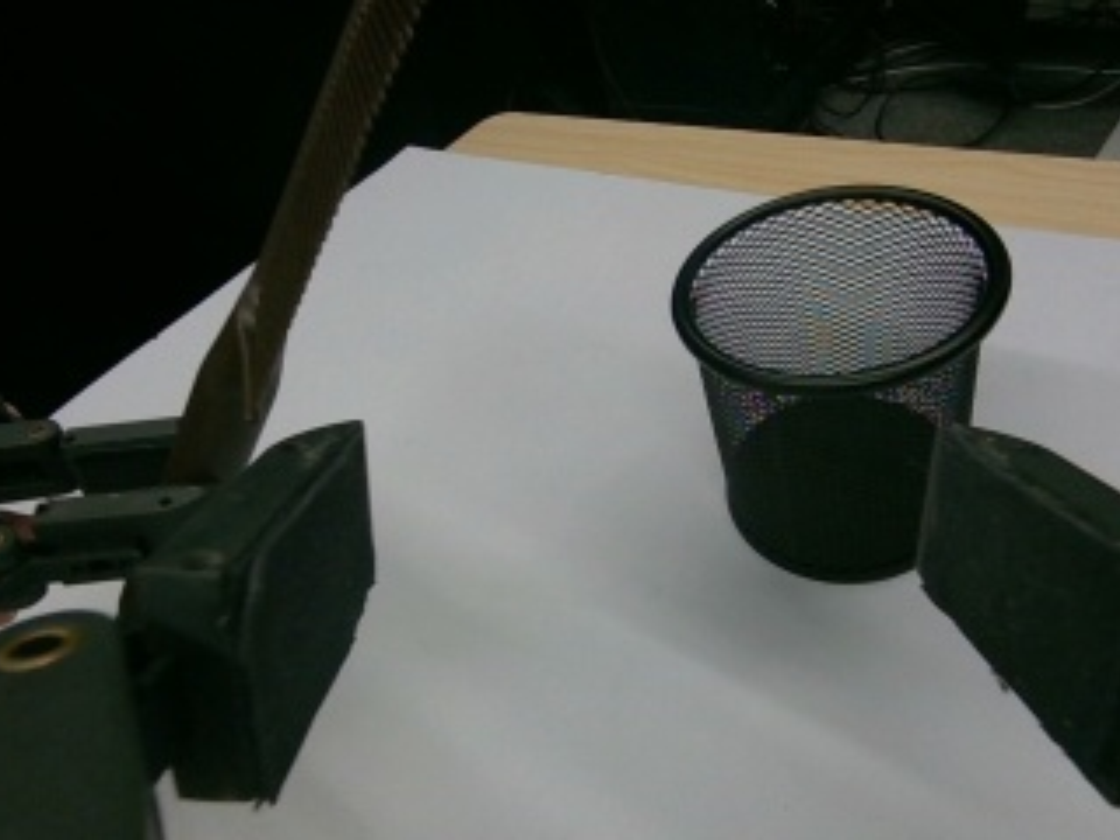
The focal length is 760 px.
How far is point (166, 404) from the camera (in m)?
0.439
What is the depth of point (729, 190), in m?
0.473
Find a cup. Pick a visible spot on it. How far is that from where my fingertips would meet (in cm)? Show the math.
Where the fingertips would meet: pixel (639, 463), depth ≈ 11.2 cm
Cup: pixel (841, 292), depth ≈ 25.6 cm
Ahead = object depth - fingertip depth = 25.6 - 11.2 = 14.4 cm
Right of the fingertips ≈ 8.0 cm
Down from the fingertips ≈ -4.9 cm
Distance = √(ahead² + right² + down²) = √(14.4² + 8.0² + (-4.9)²) = 17.2 cm
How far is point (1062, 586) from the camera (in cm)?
7.2
